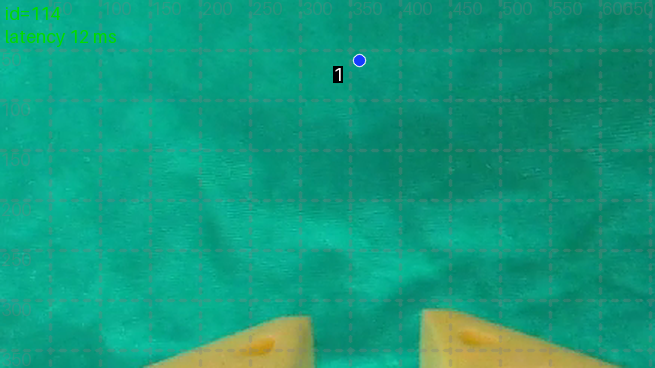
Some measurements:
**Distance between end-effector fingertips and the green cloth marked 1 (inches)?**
2.6 inches.

